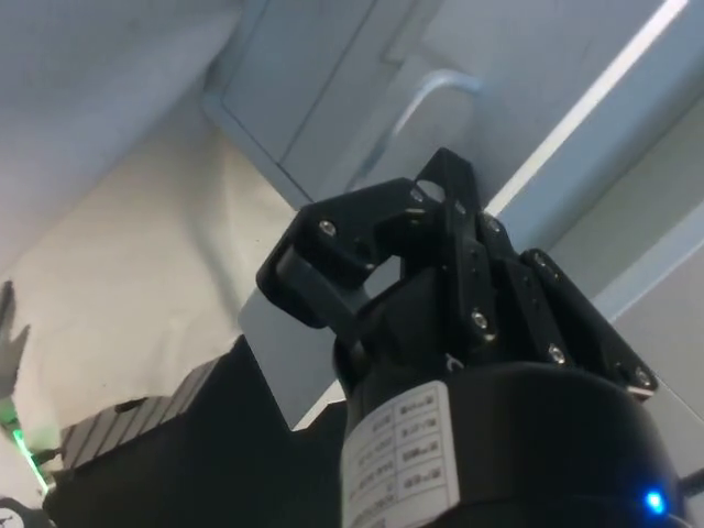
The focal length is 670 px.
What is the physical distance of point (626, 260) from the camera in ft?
1.233

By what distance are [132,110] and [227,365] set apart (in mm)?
728

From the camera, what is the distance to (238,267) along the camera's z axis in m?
0.843

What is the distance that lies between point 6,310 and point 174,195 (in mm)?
176

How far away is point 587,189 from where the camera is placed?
37.9 cm

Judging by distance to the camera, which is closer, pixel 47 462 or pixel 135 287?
pixel 135 287

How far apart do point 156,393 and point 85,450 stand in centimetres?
15.3

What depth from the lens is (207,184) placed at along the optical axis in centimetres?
64.7

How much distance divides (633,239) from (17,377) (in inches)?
21.72

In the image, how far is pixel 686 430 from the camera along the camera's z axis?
4.263ft

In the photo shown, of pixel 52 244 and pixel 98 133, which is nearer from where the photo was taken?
pixel 98 133

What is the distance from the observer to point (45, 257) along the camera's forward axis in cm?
57.0

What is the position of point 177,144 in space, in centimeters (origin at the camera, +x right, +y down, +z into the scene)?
(-15.1, -11.2, 57.3)

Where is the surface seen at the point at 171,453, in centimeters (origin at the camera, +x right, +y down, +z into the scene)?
(-31.2, 30.3, 114.7)

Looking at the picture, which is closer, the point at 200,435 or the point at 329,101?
the point at 329,101

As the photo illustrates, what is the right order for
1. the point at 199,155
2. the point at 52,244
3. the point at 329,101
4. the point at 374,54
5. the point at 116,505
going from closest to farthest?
the point at 374,54
the point at 329,101
the point at 52,244
the point at 199,155
the point at 116,505

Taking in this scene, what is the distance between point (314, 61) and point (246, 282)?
18.24 inches

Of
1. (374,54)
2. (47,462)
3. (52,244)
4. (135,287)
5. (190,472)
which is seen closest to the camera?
(374,54)

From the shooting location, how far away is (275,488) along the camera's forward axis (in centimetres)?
116.3

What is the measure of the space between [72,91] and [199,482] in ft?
2.733

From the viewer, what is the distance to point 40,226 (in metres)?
0.514

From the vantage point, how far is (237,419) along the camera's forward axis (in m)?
1.208

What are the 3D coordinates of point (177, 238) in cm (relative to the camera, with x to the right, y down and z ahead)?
(-18.3, -3.9, 69.3)
